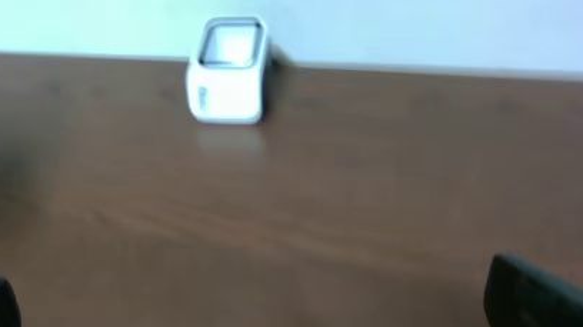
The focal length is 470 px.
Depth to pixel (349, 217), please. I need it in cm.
42.1
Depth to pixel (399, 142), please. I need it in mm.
508
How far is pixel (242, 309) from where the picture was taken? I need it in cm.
34.9
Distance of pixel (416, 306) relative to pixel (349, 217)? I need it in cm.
9.8
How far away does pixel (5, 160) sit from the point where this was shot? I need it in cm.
50.7
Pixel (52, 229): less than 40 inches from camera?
Yes
